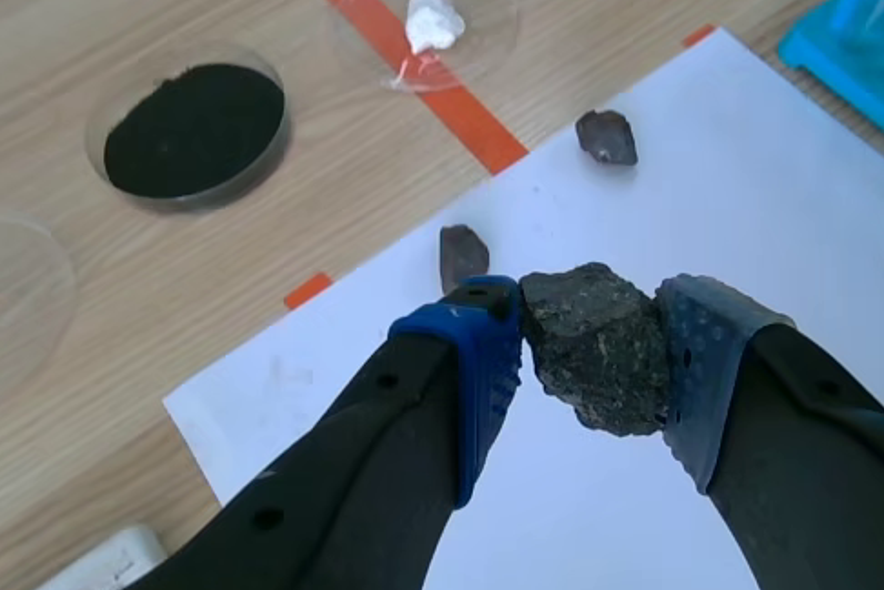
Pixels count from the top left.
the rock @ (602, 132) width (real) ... 2.2 centimetres
